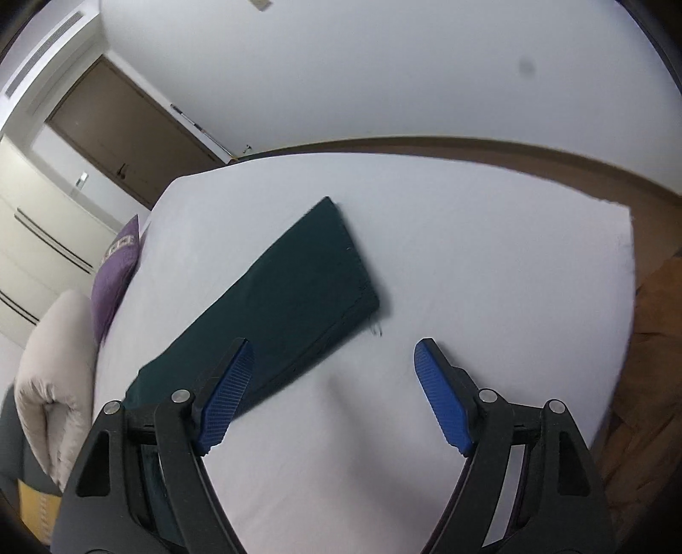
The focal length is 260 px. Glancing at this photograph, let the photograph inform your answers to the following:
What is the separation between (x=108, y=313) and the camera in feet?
2.224

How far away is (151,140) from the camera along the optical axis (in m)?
2.063

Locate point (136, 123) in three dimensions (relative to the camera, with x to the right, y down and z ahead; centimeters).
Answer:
(-211.0, -173.3, 185.4)

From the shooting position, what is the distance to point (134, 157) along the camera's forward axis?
2.018 metres

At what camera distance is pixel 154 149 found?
2.136 metres

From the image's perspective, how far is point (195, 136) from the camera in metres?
2.387

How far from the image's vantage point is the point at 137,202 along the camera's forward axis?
223.8 centimetres

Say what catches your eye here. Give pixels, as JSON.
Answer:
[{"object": "sleeve cuff", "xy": [333, 273]}]

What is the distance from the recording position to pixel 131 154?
6.474 feet

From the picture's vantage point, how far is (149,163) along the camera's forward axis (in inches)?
85.25

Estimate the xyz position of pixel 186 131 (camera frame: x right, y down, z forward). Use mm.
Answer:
(-1644, -1740, 2299)
